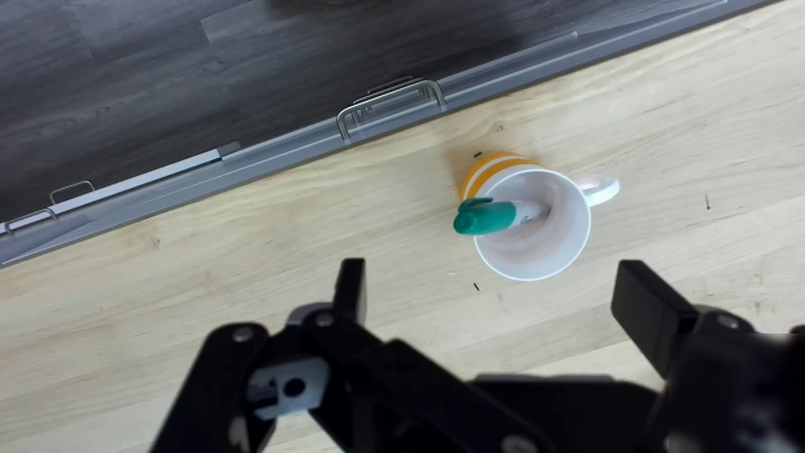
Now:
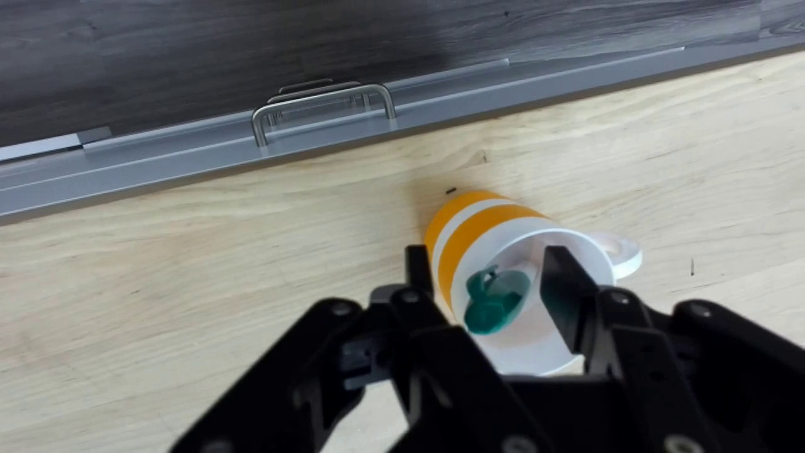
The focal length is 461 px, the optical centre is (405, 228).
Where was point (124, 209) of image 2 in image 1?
[258, 187]
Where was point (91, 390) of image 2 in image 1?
[248, 309]
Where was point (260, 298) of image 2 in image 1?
[347, 243]
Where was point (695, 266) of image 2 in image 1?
[710, 200]
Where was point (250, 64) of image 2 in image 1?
[343, 73]
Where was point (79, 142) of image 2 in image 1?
[219, 155]
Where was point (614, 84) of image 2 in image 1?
[606, 55]
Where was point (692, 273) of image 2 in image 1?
[707, 207]
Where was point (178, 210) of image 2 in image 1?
[290, 185]
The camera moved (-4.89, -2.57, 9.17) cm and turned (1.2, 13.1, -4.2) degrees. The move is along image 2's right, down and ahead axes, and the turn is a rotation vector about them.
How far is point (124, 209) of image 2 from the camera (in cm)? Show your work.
Same point in image 1: (258, 187)
Lens distortion: small
Corrected for the turn = (258, 187) rotated by (-1.2, -13.1, 4.2) degrees = (134, 177)
Shift in y = 177 - 209 = -32 px
Pixels from centre = 177 - 228 = -51 px
Depth = (focal length * move down - pixels from centre * move ahead) / shift = (461 * (-2.57) - (-51) * 9.17) / (-32) = (-1184.77 - (-467.67)) / (-32) = -717.1 / (-32) = 22.4 cm
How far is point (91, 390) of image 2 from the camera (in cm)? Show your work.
Same point in image 1: (248, 309)
Lens distortion: small
Corrected for the turn = (248, 309) rotated by (-1.2, -13.1, 4.2) degrees = (110, 312)
Shift in y = 312 - 390 = -78 px
Pixels from centre = 312 - 228 = 84 px
Depth = (focal length * move down - pixels from centre * move ahead) / shift = (461 * (-2.57) - 84 * 9.17) / (-78) = (-1184.77 - 770.28) / (-78) = -1955.05 / (-78) = 25.1 cm
